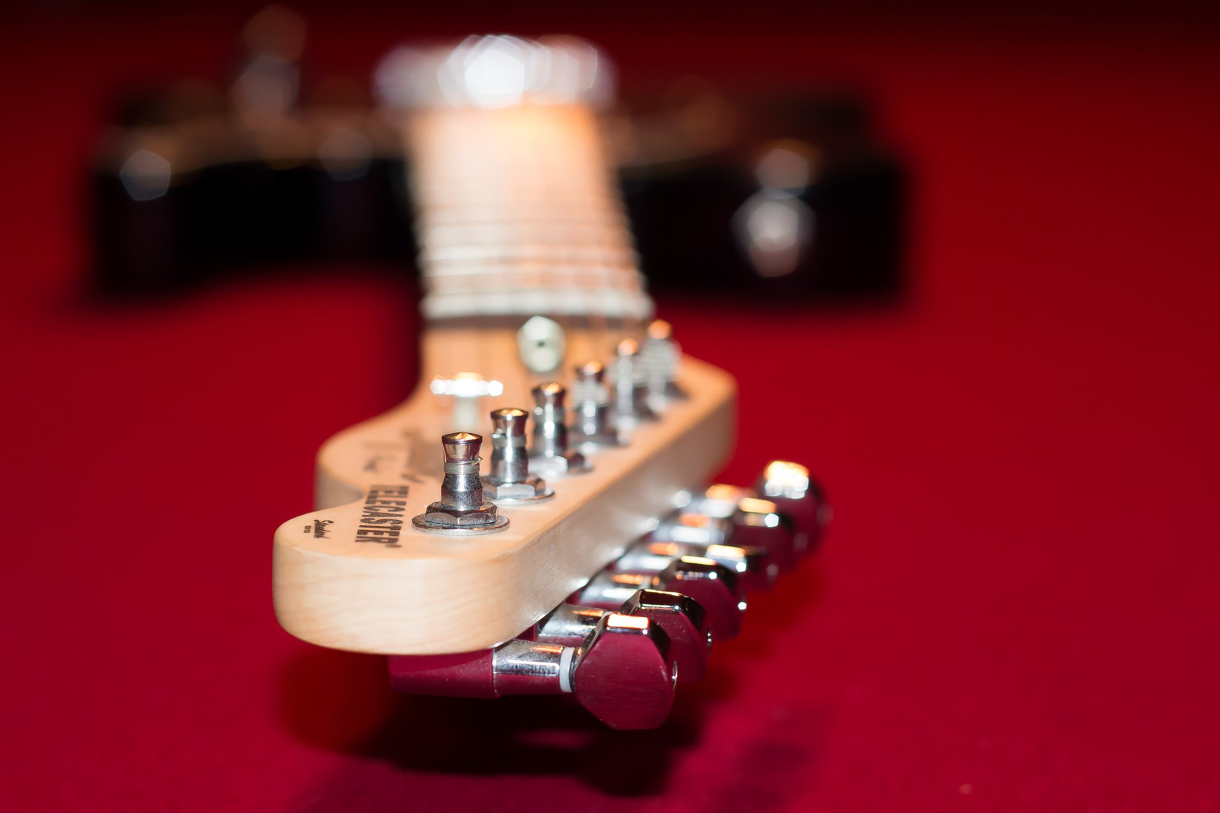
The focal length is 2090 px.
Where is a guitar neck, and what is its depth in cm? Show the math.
Pixel: (521, 218)
Endpoints: (416, 114), (633, 330)
Apparent size = √((633 - 416)² + (330 - 114)²) = 306 px
Real size ≈ 7.3 cm
Distance from the camera = focal length · real size / apparent size = 2090 · 7.3 / 306 = 49.9 cm
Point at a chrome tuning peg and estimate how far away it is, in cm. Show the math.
Pixel: (545, 668)
Endpoints: (389, 670), (677, 668)
Apparent size = √((677 - 389)² + (670 - 668)²) = 288 px
Real size ≈ 3.8 cm
Distance from the camera = focal length · real size / apparent size = 2090 · 3.8 / 288 = 27.6 cm
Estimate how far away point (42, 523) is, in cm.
41.6
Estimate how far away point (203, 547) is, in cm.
40.6
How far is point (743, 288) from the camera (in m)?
0.613
